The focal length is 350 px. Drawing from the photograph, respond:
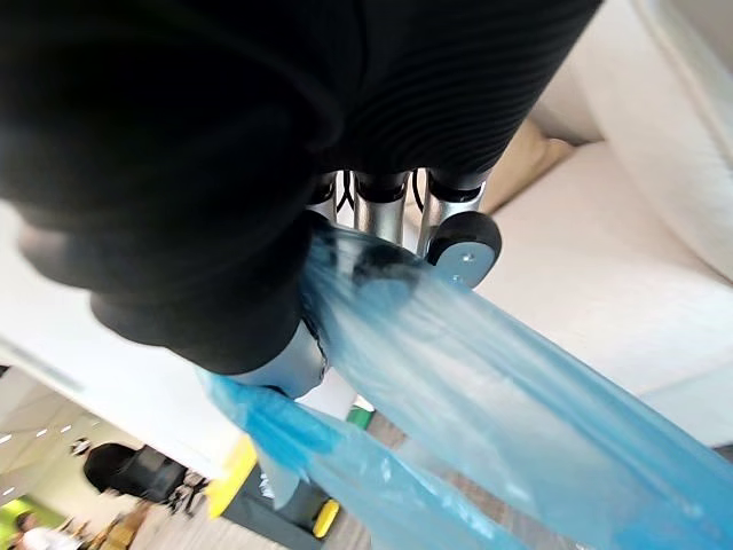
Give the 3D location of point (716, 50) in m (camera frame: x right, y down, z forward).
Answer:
(0.288, -0.192, 0.264)

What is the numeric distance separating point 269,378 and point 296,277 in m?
0.03

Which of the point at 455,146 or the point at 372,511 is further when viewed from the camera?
the point at 372,511

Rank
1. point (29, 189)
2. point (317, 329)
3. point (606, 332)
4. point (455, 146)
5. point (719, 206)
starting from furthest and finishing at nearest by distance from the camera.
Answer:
point (606, 332) > point (719, 206) > point (317, 329) > point (455, 146) > point (29, 189)

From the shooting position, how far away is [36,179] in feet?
0.13

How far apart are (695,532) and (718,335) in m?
0.33

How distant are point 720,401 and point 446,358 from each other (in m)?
0.43

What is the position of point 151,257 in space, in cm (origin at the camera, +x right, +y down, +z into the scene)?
(-2.8, -0.5, 4.8)

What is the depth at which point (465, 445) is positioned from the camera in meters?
0.08

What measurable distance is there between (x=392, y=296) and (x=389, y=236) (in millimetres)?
40

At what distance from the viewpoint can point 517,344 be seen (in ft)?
0.27

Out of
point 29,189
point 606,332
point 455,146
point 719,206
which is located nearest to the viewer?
point 29,189

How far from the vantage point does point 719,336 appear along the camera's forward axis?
0.29m

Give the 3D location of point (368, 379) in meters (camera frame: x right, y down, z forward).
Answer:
(0.003, 0.022, 0.086)

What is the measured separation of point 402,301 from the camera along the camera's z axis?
0.09 metres

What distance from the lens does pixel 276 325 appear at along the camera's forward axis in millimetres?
72

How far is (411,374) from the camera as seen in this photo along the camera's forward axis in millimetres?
80

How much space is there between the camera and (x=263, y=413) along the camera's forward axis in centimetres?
9.0

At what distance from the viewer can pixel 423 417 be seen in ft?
0.27

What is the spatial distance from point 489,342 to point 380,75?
6.0 cm

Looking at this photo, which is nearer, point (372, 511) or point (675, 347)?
point (372, 511)

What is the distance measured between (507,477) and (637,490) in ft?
0.09
